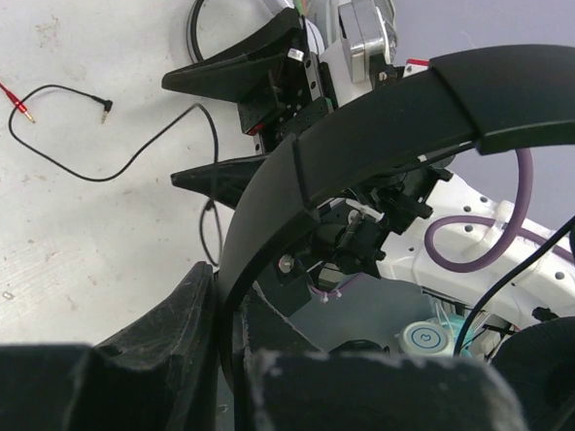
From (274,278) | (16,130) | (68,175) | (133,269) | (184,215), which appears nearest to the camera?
(16,130)

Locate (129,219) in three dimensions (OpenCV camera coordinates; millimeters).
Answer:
(-196, 5, 502)

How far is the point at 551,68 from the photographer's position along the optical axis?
3.10 inches

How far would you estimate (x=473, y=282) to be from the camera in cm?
48.8

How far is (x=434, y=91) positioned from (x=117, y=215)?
47.6cm

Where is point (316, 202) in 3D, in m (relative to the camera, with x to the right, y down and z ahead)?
(0.005, -0.002, 0.078)

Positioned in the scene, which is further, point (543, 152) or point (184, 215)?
point (543, 152)

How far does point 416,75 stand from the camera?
8.3 cm

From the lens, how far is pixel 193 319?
8.9 centimetres

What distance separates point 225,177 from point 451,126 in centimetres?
25.4

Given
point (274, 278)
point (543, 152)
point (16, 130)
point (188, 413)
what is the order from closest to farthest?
point (188, 413) < point (16, 130) < point (274, 278) < point (543, 152)

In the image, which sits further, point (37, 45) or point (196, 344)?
point (37, 45)

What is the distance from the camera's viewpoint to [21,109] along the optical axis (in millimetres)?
410

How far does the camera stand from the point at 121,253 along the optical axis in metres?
0.501

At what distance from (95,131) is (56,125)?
4.2cm

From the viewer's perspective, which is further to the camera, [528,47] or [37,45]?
[37,45]

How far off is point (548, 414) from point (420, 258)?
0.379m

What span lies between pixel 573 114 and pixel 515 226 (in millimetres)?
351

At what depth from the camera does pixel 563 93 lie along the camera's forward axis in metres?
0.075

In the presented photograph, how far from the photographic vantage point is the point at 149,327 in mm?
84

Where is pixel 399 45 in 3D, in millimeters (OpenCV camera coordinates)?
(201, -310, 794)

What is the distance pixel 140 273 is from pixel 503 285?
41.6 centimetres

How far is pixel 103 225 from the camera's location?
1.580ft
